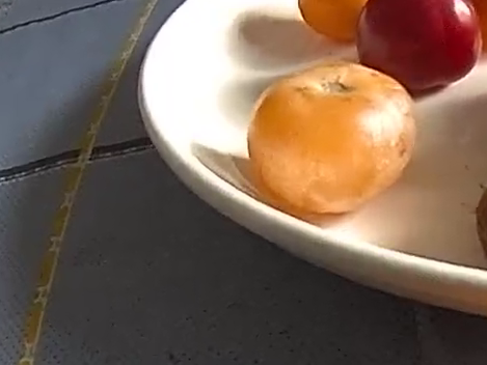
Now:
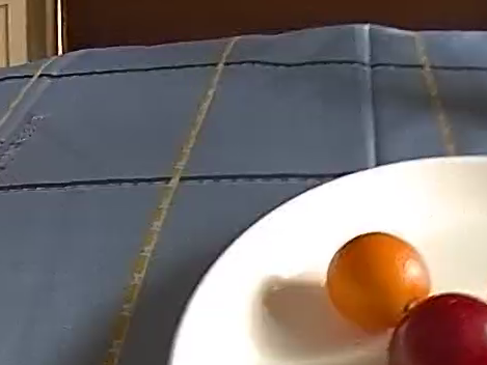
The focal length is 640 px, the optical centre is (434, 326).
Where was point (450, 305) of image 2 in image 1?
out of view
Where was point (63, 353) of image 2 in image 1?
[55, 117]
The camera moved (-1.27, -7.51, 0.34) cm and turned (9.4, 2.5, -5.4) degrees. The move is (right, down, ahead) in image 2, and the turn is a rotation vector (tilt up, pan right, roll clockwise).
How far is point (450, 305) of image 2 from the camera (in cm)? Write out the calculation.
Same point in image 1: out of view, so can't triangulate
Depth by eye ≈ 19.6 cm
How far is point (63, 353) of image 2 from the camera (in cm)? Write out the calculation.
Same point in image 1: (55, 117)
Lens distortion: too large to triangulate
Depth by eye ≈ 22.2 cm
